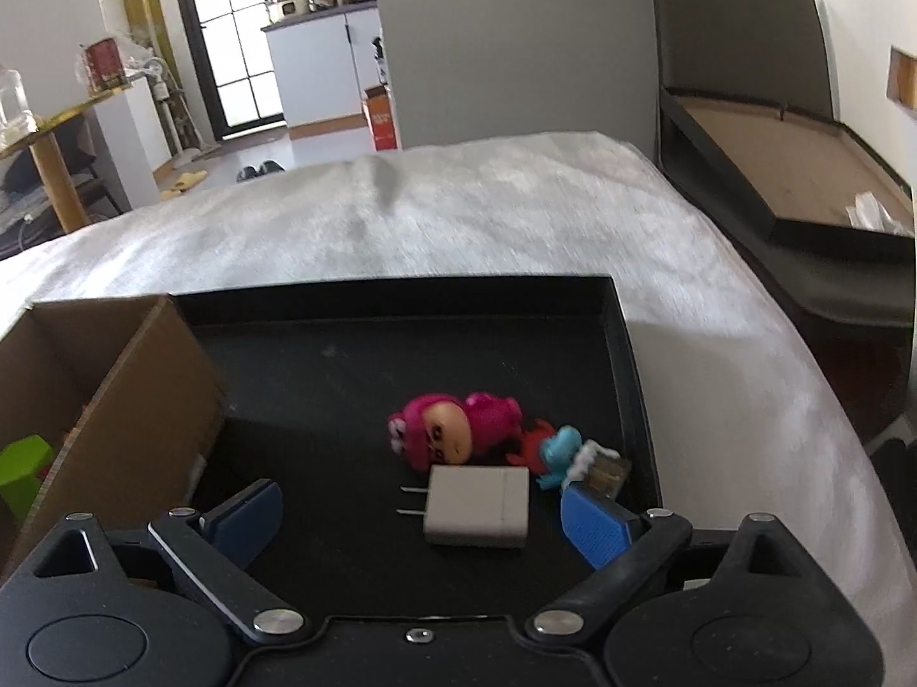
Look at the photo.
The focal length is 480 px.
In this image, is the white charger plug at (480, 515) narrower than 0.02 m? No
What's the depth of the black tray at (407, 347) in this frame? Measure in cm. 30.1 cm
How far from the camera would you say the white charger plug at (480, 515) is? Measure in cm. 19.2 cm
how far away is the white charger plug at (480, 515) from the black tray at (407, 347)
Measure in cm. 13.7 cm
